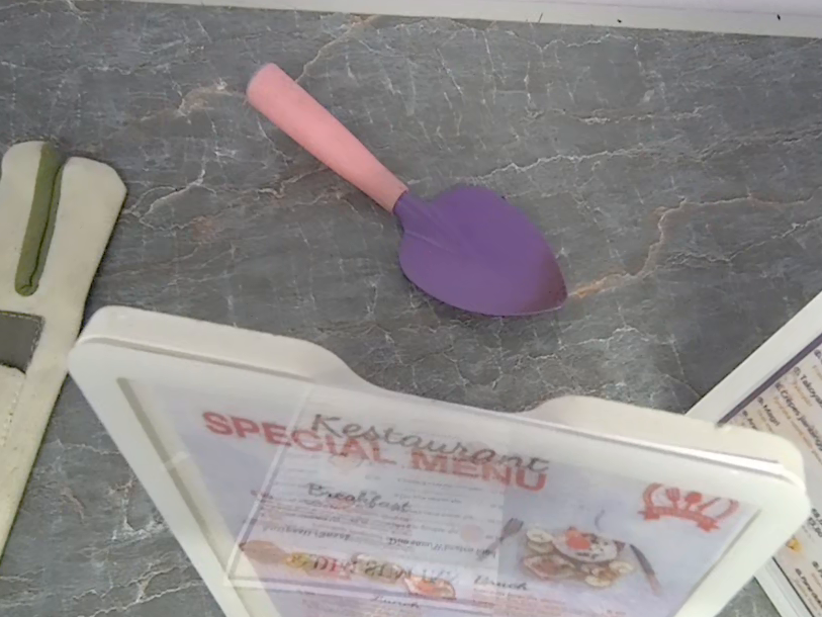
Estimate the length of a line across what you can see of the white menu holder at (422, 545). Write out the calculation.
Physical size ≈ 16.7 cm
Opposite edges: (136, 472), (736, 591)
Size in the image = √((736 − 136)² + (591 − 472)²) = 612 px
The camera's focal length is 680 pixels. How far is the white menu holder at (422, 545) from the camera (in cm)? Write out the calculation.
Depth = focal length × physical size ÷ size in the image = 680 × 16.7 ÷ 612 = 18.6 cm
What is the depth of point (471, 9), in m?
0.457
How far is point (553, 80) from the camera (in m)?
0.442
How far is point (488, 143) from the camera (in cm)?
42.4
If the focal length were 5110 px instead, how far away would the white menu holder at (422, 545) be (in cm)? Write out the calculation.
Depth = focal length × physical size ÷ size in the image = 5110 × 16.7 ÷ 612 = 139.4 cm
